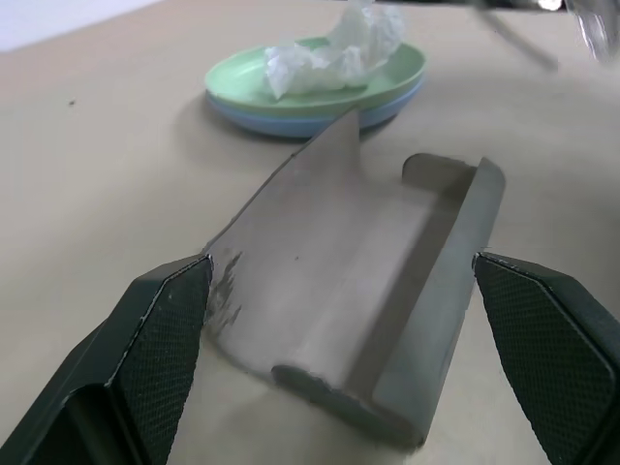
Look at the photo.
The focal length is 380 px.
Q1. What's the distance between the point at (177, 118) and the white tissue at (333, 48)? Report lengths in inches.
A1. 5.7 inches

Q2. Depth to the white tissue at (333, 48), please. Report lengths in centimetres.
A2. 31.4 centimetres

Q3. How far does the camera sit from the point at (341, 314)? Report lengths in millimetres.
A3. 172 millimetres

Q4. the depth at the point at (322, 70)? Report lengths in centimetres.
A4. 30.5 centimetres

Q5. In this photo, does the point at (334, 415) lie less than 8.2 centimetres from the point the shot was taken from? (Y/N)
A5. N

